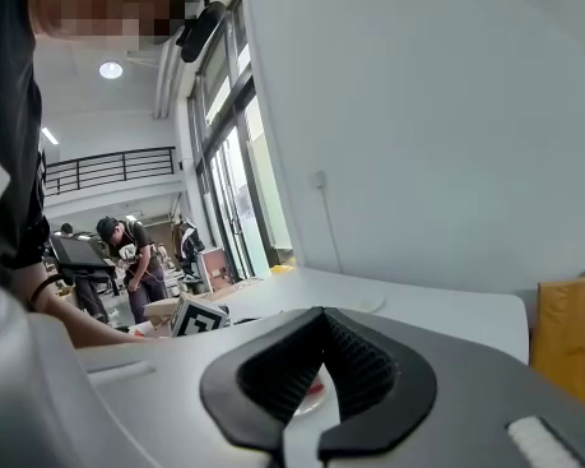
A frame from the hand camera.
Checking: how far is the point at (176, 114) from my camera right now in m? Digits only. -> 3.7
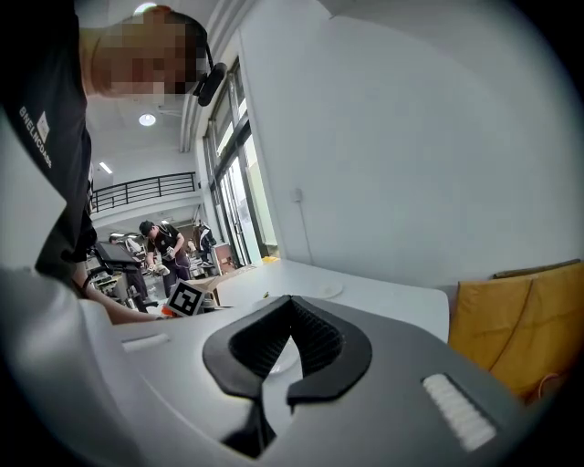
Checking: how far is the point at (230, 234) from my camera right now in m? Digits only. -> 3.2
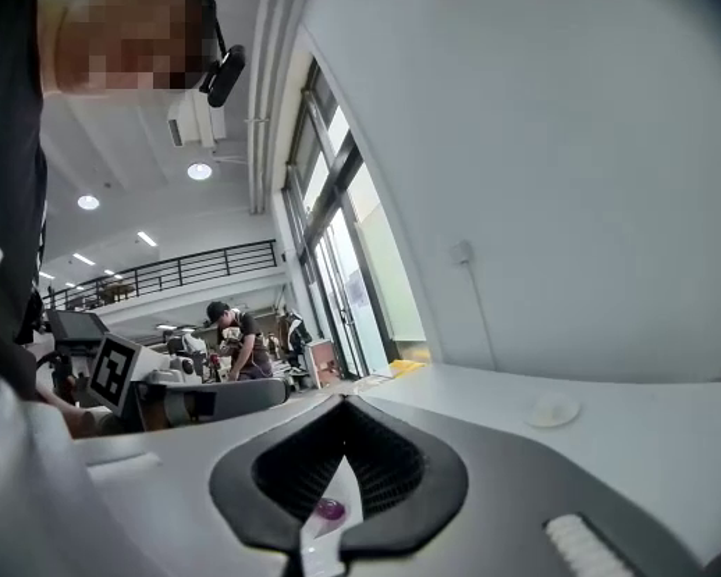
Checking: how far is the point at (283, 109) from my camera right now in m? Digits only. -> 2.6
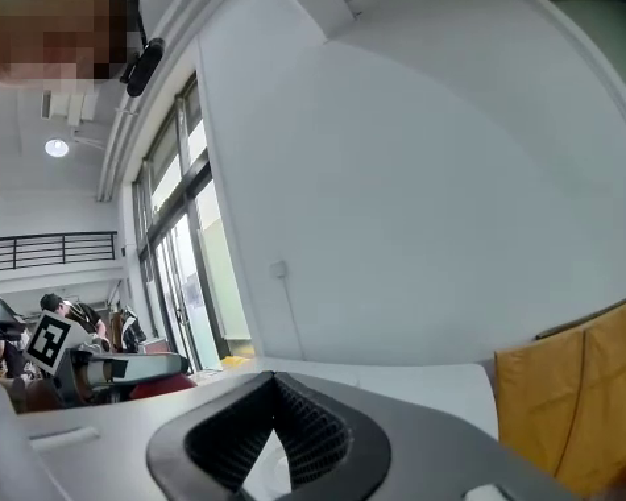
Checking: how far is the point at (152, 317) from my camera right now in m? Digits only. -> 2.9
